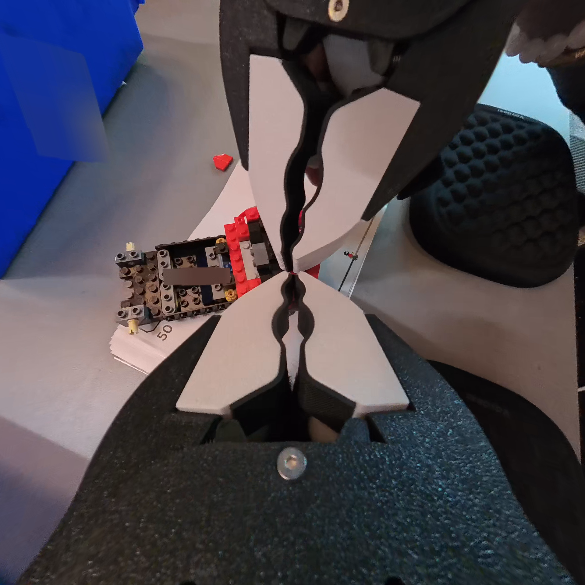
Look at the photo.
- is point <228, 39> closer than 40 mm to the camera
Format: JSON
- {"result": false}
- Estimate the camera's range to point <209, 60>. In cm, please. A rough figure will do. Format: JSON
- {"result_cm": 27}
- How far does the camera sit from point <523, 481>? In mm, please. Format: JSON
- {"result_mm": 127}
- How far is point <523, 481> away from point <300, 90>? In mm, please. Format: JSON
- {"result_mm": 209}
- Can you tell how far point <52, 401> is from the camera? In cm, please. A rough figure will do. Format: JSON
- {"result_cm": 15}
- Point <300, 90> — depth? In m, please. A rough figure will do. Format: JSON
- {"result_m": 0.09}
